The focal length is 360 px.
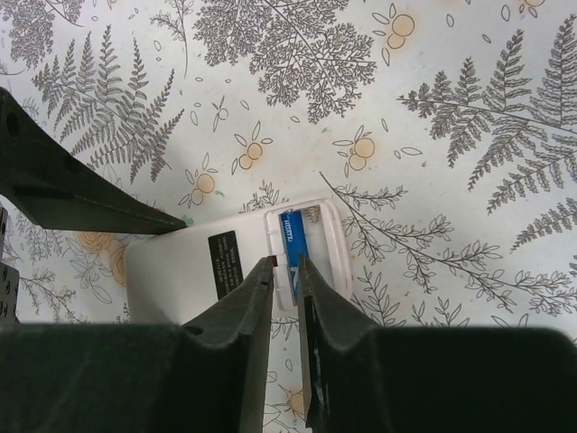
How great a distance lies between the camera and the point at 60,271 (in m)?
0.260

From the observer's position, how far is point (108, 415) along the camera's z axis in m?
0.029

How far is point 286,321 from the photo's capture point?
0.612 ft

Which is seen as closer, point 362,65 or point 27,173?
point 27,173

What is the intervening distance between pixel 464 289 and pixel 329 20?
147 mm

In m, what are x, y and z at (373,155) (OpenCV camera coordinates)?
(0.041, -0.029, 0.171)

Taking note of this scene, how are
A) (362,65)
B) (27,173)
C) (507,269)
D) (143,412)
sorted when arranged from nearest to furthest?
(143,412)
(27,173)
(507,269)
(362,65)

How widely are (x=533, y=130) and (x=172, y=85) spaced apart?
196mm

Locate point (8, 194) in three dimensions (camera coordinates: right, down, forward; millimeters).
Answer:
(-113, -9, 142)

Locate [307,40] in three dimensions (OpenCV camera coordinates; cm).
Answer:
(1.0, -9.3, 18.7)

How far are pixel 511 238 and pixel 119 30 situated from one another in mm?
268

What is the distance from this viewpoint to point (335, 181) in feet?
0.586

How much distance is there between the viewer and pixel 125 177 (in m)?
0.236

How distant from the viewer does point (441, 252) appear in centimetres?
15.8

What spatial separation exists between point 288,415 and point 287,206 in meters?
0.110

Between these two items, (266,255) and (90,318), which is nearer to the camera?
(266,255)

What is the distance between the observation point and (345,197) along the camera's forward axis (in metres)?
0.176

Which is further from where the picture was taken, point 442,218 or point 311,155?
point 311,155

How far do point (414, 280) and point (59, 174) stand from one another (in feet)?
0.514

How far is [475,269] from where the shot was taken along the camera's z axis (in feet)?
0.499

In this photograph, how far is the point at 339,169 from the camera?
0.583 feet

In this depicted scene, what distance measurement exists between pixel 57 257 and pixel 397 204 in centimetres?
24.6

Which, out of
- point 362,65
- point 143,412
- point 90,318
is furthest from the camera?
point 90,318
